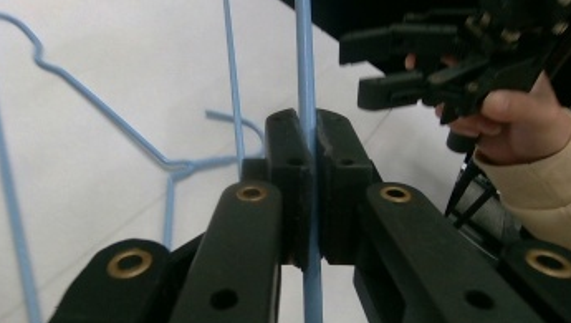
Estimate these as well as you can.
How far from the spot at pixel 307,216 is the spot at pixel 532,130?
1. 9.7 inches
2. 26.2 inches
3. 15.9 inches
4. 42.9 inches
1.
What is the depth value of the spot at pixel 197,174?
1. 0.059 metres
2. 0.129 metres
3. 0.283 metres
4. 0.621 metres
3.
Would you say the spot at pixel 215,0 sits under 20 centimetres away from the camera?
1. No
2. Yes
1.
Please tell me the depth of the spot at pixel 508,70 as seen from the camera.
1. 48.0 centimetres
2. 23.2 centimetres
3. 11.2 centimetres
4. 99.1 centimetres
2.
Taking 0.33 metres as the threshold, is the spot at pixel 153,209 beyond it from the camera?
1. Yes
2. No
2.
